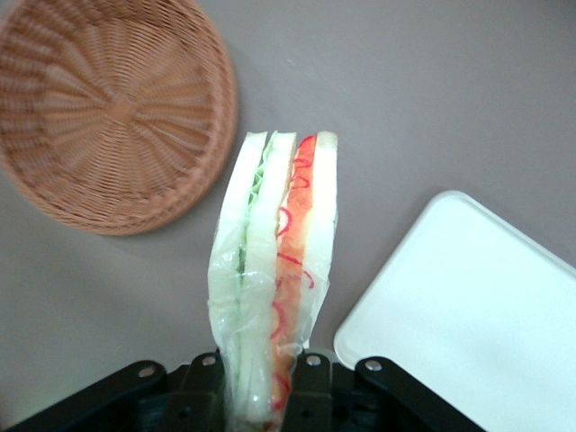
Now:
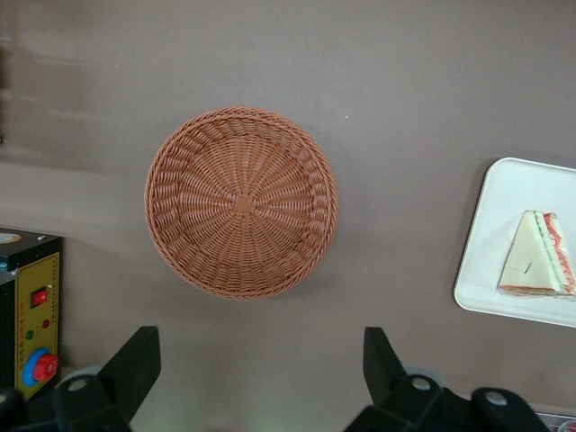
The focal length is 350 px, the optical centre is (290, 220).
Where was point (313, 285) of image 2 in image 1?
[170, 250]
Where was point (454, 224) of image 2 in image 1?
[367, 248]
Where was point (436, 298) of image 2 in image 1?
[312, 331]
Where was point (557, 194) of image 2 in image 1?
[502, 265]
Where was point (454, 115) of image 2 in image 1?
[418, 115]
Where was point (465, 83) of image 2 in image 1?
[445, 81]
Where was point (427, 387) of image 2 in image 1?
on the gripper
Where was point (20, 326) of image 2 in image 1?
out of view
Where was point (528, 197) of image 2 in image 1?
[468, 253]
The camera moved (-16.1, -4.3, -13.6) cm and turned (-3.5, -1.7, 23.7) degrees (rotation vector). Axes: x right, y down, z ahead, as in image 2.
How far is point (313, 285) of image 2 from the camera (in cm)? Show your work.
Same point in image 1: (170, 250)
Lens distortion: small
Without the rotation = (170, 250) rotated by (3.5, 1.7, -23.7) degrees = (199, 272)
Disparity in x = 199 − 313 = -114 px
Pixels from centre = 199 − 290 = -91 px
Depth = (focal length × move right − pixels from centre × move ahead) ÷ disparity = (350 × (-16.1) − (-91) × (-13.6)) ÷ (-114) = (-5635 − 1237.6) ÷ (-114) = -6872.6 ÷ (-114) = 60.3 cm
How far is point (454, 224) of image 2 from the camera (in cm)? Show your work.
Same point in image 1: (367, 248)
Lens distortion: small
Without the rotation = (367, 248) rotated by (3.5, 1.7, -23.7) degrees = (378, 192)
Disparity in x = 378 − 454 = -76 px
Pixels from centre = 378 − 290 = 88 px
Depth = (focal length × move right − pixels from centre × move ahead) ÷ disparity = (350 × (-16.1) − 88 × (-13.6)) ÷ (-76) = (-5635 − (-1196.8)) ÷ (-76) = -4438.2 ÷ (-76) = 58.4 cm
